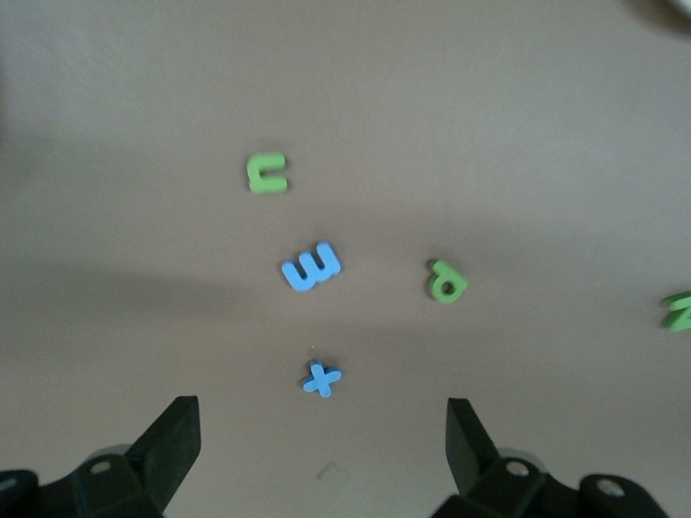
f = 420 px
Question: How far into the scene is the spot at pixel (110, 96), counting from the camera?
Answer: approx. 9.7 in

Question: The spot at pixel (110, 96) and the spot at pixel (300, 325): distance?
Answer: approx. 7.4 in

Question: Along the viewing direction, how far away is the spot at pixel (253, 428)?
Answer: approx. 12.6 in

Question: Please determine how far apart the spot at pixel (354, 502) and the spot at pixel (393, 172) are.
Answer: approx. 10.9 in

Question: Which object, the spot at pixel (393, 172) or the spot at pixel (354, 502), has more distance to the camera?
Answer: the spot at pixel (354, 502)

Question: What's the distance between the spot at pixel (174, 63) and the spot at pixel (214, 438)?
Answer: approx. 10.4 in

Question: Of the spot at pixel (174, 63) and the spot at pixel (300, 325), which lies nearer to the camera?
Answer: the spot at pixel (174, 63)

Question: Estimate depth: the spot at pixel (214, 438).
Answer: approx. 12.5 in

